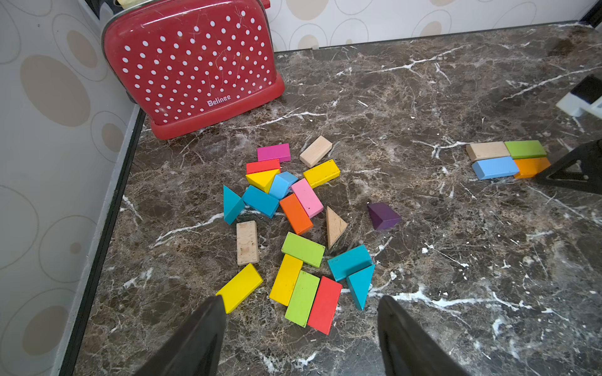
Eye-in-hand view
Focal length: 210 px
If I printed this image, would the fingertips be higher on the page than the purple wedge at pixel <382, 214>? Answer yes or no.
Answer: No.
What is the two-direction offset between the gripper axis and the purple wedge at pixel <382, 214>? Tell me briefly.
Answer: It's 127 mm to the right and 87 mm down.
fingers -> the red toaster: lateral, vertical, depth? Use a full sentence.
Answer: Move 164 mm to the left, 100 mm up and 321 mm forward.
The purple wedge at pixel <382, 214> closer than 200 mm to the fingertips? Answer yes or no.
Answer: no
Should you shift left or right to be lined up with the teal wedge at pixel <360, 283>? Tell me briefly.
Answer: Looks like right.
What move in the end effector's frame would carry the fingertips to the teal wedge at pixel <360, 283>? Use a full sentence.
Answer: You'd move 81 mm to the right, 141 mm down and 131 mm forward.
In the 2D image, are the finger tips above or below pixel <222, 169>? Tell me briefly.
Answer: The finger tips appear below pixel <222, 169> in the 2D image.
